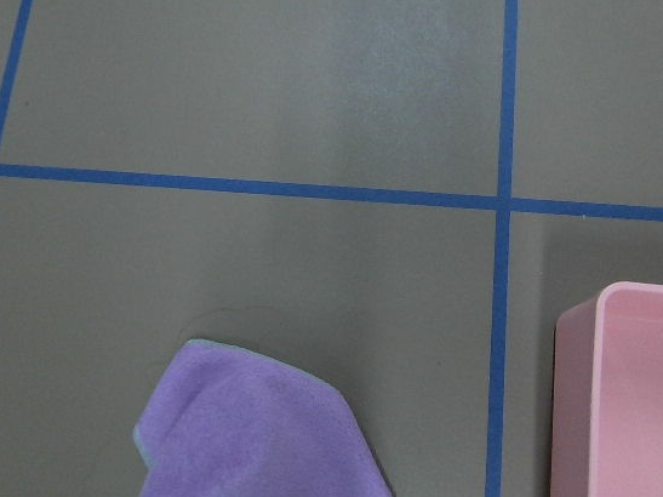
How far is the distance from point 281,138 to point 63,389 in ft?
0.80

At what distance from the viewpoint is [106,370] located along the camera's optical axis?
0.41m

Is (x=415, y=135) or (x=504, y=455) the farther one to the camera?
(x=415, y=135)

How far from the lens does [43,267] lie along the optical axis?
1.399ft

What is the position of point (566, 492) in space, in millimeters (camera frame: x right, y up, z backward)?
(135, -140, -324)

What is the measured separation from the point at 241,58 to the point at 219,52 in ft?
0.06

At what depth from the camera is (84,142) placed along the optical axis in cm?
44.0

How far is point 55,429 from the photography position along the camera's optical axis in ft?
1.33

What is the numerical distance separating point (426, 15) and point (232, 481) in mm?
358

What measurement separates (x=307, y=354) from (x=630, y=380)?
0.717 ft

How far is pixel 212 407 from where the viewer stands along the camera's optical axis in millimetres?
363

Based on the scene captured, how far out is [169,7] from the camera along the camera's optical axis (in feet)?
1.49

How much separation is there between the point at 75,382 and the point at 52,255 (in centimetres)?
9.7

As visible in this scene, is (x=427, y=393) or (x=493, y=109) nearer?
(x=427, y=393)

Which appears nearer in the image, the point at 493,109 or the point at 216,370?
the point at 216,370

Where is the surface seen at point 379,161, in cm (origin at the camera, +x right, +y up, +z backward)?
(3.6, 6.5, -41.6)

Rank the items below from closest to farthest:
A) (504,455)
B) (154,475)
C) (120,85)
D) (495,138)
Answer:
(154,475)
(504,455)
(495,138)
(120,85)

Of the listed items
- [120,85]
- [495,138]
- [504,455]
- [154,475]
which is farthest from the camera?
[120,85]

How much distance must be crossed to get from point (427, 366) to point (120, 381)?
21.8 cm

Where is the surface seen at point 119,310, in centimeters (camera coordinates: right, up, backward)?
(-15.6, -4.6, -41.6)

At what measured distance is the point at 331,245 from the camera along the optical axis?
0.41m

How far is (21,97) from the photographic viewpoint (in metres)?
0.45

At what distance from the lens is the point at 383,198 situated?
411 mm
